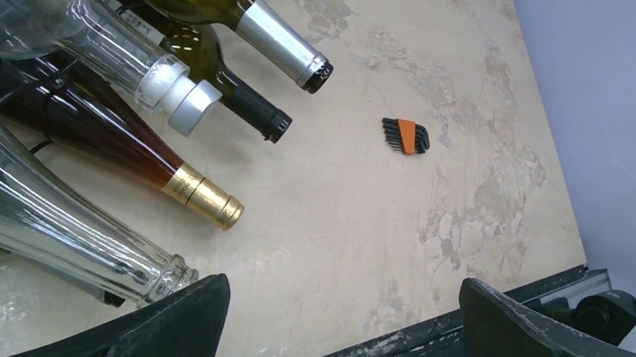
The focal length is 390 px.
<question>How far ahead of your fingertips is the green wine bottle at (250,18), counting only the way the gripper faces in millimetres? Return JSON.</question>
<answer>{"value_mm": 191}</answer>
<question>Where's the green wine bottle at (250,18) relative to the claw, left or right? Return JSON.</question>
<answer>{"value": "left"}</answer>
